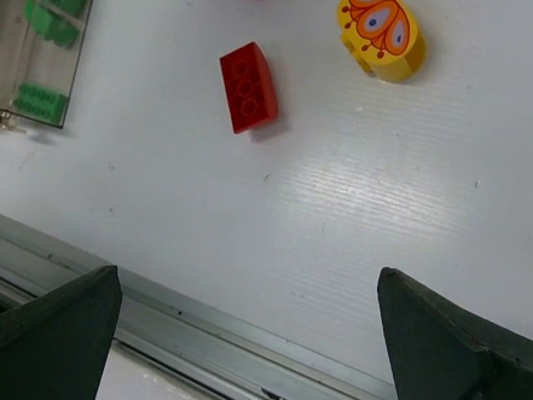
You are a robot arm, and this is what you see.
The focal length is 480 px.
Query: On the horizontal interval spanning the centers of the red lego at x=250, y=94 and the green lego at x=44, y=104, which end, left or right, is the red lego at x=250, y=94 at?
Result: right
Query: If a plate must go to the left of both the yellow lego at x=382, y=38 and the green lego at x=44, y=104 in the image, which one must it go beside, the green lego at x=44, y=104 or the yellow lego at x=382, y=38?
Result: the green lego
Query: In a horizontally flipped, selfie-style version of this photo, is the yellow lego at x=382, y=38 on the right or left?
Result: left
